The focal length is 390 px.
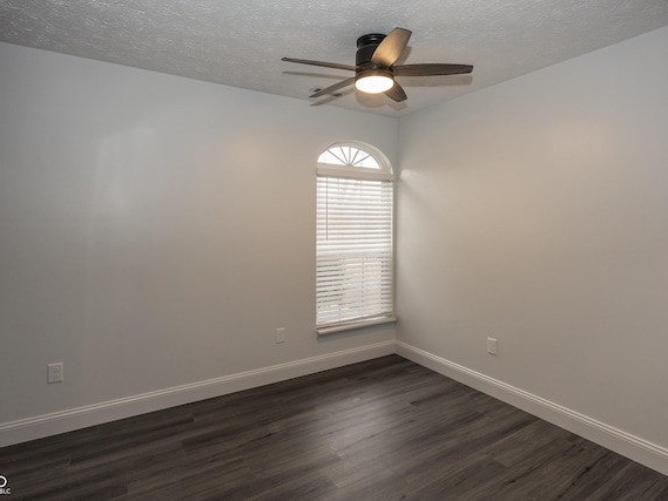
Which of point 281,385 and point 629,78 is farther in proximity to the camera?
point 281,385

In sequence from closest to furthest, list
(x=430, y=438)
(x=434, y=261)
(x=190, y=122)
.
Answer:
(x=430, y=438) → (x=190, y=122) → (x=434, y=261)

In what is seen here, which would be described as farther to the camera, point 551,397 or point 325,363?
point 325,363

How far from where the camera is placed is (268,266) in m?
3.52

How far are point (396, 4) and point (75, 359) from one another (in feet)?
10.1

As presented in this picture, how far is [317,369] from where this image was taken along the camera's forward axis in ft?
12.5

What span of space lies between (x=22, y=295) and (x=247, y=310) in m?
1.55

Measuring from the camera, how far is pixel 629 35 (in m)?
2.31

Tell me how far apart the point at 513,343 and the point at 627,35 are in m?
2.24

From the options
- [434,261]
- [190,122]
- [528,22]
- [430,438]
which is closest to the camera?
[528,22]

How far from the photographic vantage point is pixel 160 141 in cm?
302

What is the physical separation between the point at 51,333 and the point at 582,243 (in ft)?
12.2

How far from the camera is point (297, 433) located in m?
2.72

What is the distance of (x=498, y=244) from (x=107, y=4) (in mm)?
3074

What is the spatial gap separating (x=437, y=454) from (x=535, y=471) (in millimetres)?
577

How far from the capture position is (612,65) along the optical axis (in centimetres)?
244

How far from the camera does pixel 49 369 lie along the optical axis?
2.73m

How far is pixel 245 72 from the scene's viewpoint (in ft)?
9.72

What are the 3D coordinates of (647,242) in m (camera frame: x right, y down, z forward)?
(1.91, -0.05, 2.29)

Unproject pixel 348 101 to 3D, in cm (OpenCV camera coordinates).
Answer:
(14, -139, 361)

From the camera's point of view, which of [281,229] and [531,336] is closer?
[531,336]

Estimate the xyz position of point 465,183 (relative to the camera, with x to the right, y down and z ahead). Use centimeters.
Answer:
(119, -61, 347)

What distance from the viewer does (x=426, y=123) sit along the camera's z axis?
3.85m
